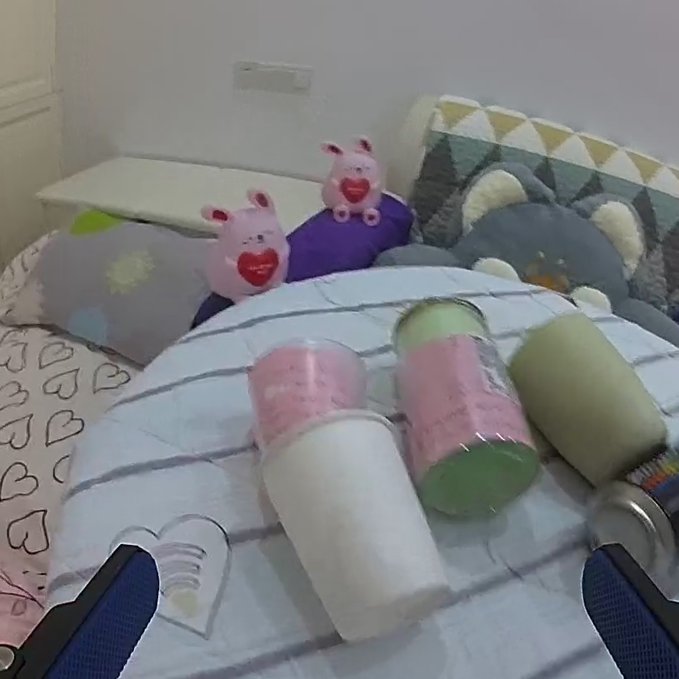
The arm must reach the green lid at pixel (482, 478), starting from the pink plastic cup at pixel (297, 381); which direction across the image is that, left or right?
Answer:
right
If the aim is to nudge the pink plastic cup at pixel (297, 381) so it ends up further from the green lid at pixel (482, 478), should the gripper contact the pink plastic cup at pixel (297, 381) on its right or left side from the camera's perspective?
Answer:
right
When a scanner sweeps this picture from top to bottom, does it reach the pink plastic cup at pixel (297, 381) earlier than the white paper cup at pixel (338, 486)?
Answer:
yes
